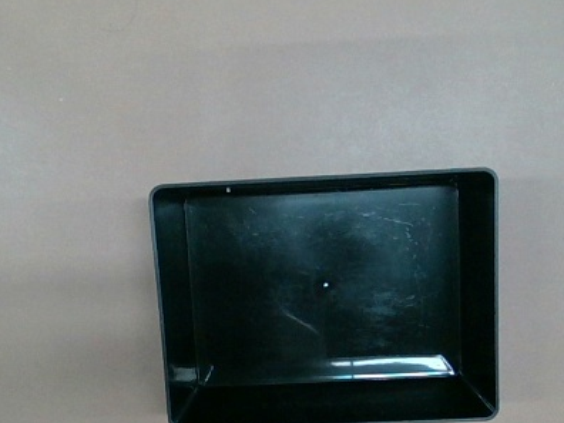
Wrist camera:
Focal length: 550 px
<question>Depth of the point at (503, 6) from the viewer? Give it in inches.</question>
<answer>approx. 23 inches</answer>
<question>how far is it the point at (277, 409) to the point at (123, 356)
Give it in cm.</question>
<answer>approx. 20 centimeters</answer>
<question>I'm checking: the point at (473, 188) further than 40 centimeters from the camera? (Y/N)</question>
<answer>Y</answer>
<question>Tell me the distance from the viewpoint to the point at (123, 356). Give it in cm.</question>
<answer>approx. 64 centimeters</answer>
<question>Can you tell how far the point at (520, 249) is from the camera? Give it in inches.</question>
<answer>approx. 24 inches</answer>
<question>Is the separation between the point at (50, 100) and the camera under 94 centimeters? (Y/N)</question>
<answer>Y</answer>
